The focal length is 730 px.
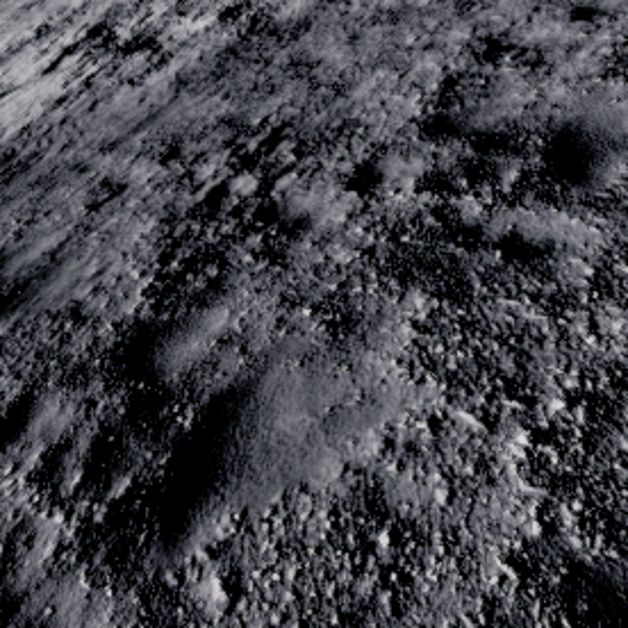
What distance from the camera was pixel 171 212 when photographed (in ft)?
28.0

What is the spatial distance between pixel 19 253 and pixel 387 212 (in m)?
5.05

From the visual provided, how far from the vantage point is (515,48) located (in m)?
9.14

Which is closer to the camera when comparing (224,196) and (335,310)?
(335,310)

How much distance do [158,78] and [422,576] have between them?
1407 cm

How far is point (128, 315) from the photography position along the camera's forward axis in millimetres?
6625

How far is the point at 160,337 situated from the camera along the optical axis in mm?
6099

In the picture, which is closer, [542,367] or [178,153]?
[542,367]

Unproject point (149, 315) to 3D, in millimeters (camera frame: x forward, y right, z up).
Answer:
(6501, -1506, 5)

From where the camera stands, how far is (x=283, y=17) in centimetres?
1596

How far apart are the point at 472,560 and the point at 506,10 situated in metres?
9.15

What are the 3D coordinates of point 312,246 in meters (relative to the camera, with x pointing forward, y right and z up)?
(6.64, -0.04, 0.63)

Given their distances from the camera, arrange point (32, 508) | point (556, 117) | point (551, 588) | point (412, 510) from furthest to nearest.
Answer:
point (556, 117), point (32, 508), point (412, 510), point (551, 588)

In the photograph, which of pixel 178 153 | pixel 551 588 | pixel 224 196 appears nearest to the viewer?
pixel 551 588

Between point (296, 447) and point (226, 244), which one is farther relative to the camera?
point (226, 244)

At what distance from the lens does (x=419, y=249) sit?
19.8ft

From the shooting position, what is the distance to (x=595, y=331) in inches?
183

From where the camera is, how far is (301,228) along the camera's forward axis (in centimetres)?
704

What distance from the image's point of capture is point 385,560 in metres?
3.74

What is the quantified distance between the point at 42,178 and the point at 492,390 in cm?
989

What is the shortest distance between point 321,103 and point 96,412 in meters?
6.11

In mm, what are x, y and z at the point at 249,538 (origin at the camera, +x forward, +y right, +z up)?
(4071, -374, -1151)

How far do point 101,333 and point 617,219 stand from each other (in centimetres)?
425
